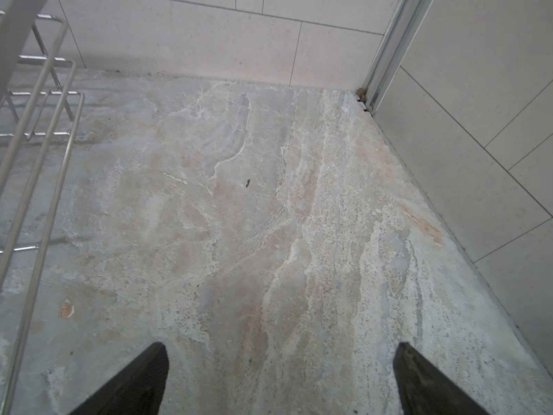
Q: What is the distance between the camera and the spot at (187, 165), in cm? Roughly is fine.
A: 24
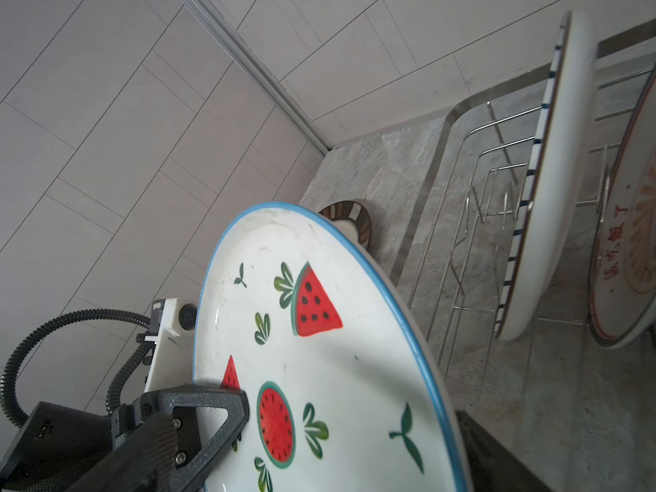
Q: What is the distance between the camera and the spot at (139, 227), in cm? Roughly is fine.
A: 60
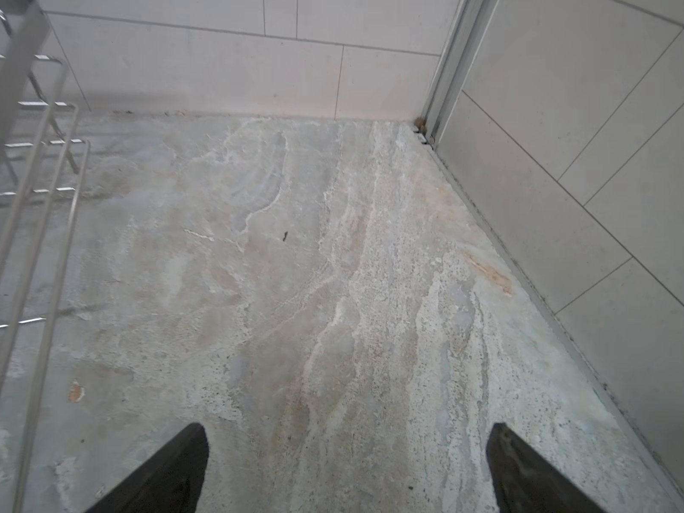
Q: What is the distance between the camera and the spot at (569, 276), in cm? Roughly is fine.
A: 30
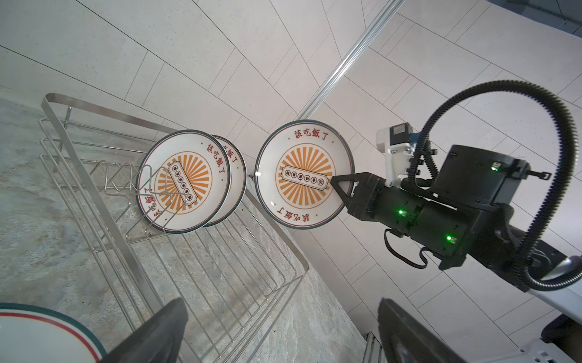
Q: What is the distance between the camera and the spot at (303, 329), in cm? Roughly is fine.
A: 46
